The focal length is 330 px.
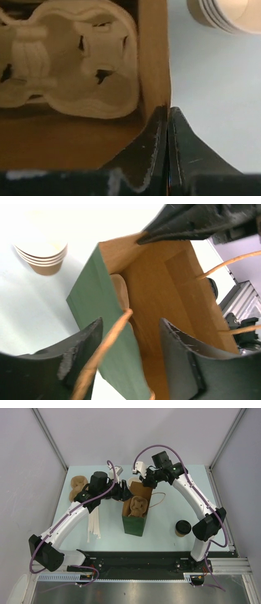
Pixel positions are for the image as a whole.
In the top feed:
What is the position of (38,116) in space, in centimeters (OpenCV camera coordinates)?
(-9.1, 1.6, 33.7)

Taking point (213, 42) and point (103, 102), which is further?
point (213, 42)

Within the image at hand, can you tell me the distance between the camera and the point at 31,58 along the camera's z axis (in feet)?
0.998

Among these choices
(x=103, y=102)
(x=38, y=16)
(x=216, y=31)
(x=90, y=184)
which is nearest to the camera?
(x=90, y=184)

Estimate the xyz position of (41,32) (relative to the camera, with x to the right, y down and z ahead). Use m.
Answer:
(-0.077, -0.057, 0.289)

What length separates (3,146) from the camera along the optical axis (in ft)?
0.931

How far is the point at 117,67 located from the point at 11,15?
0.102 m

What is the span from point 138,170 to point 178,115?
0.054m

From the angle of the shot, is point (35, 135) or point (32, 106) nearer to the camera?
point (35, 135)

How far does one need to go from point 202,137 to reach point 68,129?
18.5 cm

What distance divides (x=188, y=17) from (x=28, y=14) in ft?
0.613

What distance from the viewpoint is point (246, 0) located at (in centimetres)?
34.7

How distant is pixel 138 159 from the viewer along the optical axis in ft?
0.290

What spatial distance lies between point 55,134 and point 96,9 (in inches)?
4.57

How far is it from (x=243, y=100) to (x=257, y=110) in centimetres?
2.5

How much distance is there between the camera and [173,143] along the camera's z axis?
101 millimetres

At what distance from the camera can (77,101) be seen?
0.319 metres

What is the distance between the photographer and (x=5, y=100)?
334mm

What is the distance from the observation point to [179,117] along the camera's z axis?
12.8cm

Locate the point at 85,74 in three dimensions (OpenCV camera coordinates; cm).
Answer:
(-4.2, -2.3, 31.6)

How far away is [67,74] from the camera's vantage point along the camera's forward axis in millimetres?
316

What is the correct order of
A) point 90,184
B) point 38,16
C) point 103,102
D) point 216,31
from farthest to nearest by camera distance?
point 216,31 → point 103,102 → point 38,16 → point 90,184

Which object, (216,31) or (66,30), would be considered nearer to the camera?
(66,30)
